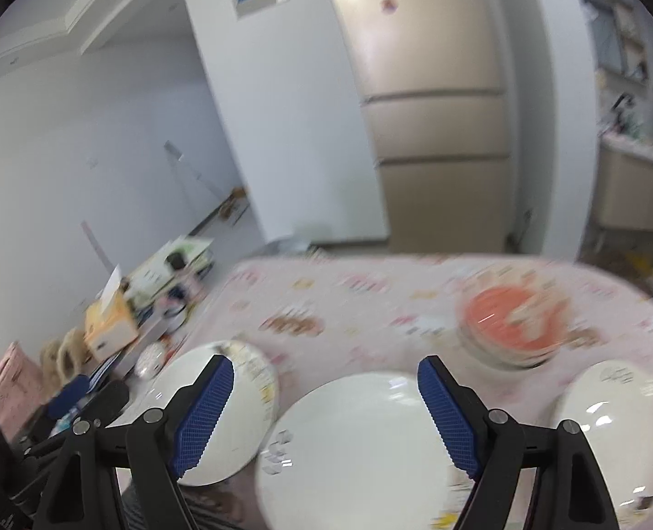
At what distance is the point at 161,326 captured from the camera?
41.2 centimetres

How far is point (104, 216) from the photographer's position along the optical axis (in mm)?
1808

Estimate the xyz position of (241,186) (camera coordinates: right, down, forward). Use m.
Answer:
(-1.097, -1.018, 3.417)

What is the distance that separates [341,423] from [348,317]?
6.37 inches

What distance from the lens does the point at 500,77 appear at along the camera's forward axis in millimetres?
643

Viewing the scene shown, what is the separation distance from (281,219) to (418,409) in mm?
1739

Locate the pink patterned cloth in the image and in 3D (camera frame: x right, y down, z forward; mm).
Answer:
(349, 294), at (35, 45, 423)

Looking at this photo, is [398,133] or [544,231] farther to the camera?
[544,231]

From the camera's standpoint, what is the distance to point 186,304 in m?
0.49

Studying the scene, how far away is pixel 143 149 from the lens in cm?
211.1

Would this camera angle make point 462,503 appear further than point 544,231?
No

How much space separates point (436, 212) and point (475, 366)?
0.86 meters

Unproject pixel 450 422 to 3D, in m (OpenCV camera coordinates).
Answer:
(0.040, 0.050, 0.073)

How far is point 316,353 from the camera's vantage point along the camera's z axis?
344 mm

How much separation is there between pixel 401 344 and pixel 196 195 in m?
3.04

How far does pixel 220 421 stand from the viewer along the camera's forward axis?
282 mm

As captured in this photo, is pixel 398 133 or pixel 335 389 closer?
pixel 335 389

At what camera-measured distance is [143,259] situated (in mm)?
2222
